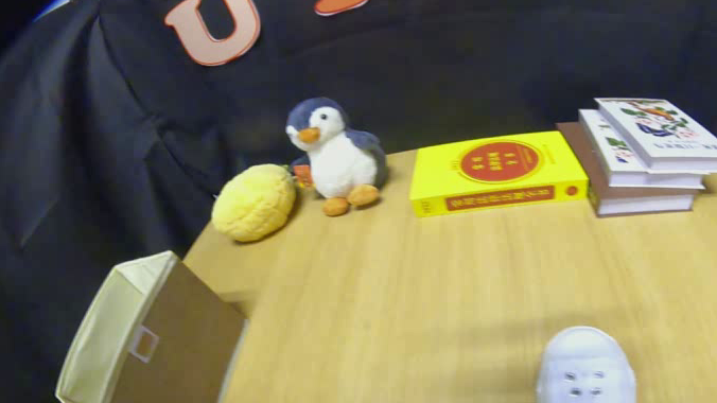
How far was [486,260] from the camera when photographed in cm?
40.6

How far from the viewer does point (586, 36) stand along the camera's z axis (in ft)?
1.576

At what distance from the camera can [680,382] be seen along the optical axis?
172 millimetres

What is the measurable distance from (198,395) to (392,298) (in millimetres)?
293

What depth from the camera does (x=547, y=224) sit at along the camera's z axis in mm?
418

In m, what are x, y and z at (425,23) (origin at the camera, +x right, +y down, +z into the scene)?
(0.102, -0.404, 0.586)

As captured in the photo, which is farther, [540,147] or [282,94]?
[282,94]

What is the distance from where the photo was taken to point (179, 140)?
1.026 meters

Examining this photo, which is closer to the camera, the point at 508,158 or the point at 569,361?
the point at 569,361

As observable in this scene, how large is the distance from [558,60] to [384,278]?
1.818ft

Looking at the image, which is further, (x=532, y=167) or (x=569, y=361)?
(x=532, y=167)

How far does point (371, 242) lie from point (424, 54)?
43.7cm

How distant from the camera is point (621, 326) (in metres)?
0.256

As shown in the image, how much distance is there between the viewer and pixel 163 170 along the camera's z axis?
1.015m

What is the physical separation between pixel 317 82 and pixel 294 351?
2.103 ft

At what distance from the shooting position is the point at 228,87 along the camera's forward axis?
86.5 centimetres

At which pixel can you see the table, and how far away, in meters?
(433,302), 0.380 meters

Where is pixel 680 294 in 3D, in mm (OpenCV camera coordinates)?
(352, 97, 249)
